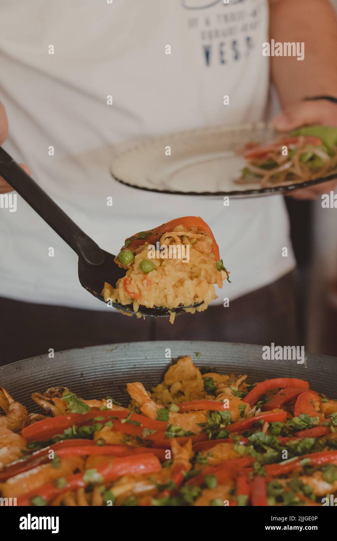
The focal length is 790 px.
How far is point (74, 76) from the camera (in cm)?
72.4
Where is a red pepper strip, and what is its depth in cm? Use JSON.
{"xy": [79, 420], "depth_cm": 53.7}
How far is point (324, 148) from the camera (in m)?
0.661
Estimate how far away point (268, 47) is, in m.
0.778
